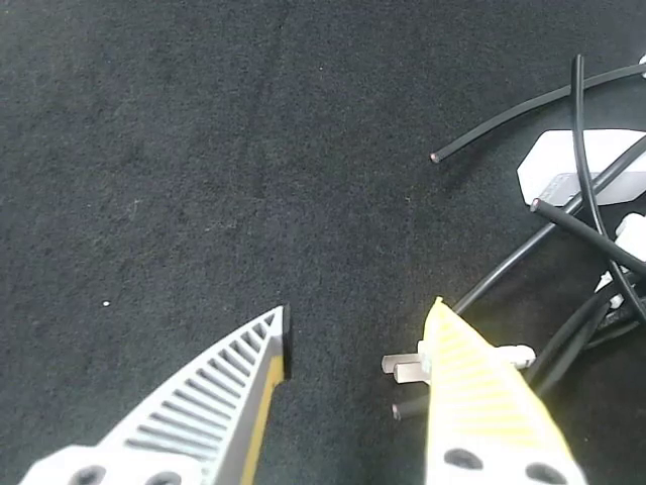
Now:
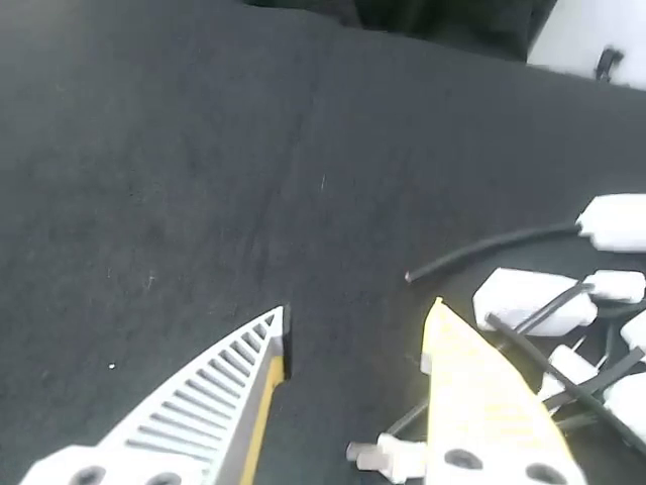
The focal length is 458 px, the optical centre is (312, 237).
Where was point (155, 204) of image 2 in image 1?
[129, 119]
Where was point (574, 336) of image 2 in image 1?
out of view
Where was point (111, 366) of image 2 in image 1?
[105, 303]
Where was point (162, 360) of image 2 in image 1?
[160, 291]
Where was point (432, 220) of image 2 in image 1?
[459, 87]
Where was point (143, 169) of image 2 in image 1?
[110, 81]
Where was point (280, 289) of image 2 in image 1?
[283, 198]
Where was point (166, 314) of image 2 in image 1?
[158, 241]
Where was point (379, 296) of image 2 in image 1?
[401, 187]
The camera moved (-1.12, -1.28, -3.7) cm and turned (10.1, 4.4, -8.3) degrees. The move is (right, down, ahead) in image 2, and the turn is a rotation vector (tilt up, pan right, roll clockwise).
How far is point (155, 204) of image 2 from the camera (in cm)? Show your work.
Match in image 1: (129, 119)
Lens distortion: small
With the camera's turn undone = (129, 119) rotated by (-10.1, -4.4, 8.3) degrees = (107, 172)
Parallax in x = 107 − 155 = -48 px
Pixels from centre = 107 − 312 = -205 px
Depth = (focal length × move right − pixels from centre × move ahead) ÷ parallax = (458 × (-1.12) − (-205) × (-3.7)) ÷ (-48) = (-512.96 − 758.5) ÷ (-48) = -1271.46 ÷ (-48) = 26.5 cm
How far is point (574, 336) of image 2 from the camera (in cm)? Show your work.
Match in image 1: out of view, so can't triangulate
Estimated depth ≈ 24.4 cm
